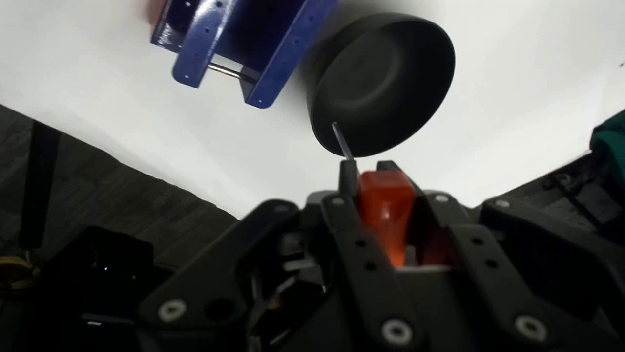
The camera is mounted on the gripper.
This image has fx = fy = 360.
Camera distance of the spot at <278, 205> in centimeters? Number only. 12.3
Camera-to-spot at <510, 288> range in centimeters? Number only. 7.6
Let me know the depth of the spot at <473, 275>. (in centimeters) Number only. 8.1
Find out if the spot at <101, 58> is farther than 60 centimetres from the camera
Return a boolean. False
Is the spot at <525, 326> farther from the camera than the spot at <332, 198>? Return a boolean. False
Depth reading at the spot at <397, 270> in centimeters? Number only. 9.4
